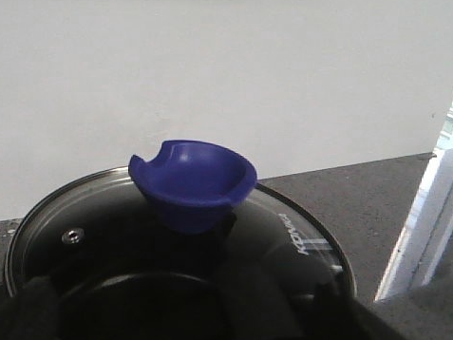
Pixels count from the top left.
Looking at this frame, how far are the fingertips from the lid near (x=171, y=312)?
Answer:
8.7 cm
